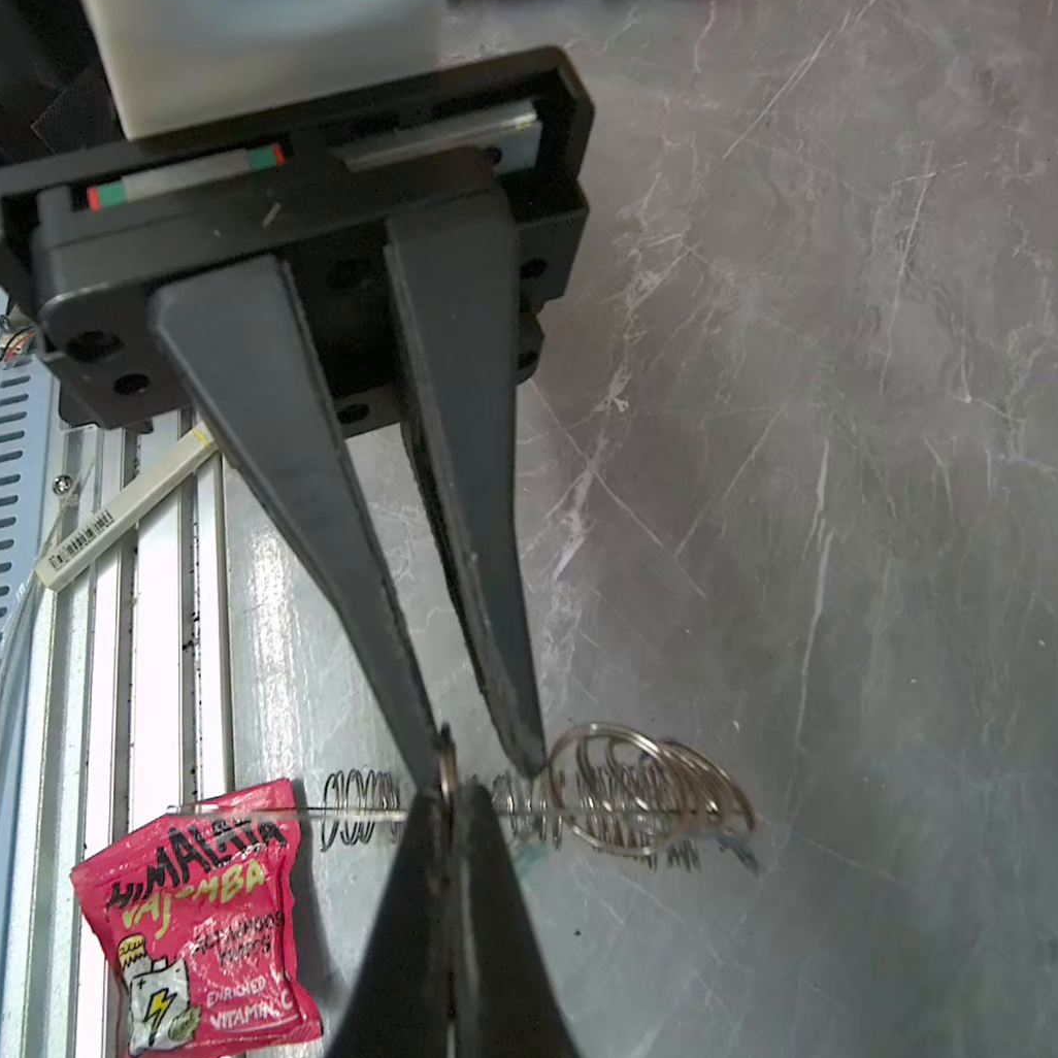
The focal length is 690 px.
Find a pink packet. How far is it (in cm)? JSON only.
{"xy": [195, 931], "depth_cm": 24.8}
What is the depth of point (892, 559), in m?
0.288
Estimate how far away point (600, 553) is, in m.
0.303
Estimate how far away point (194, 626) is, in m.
0.317
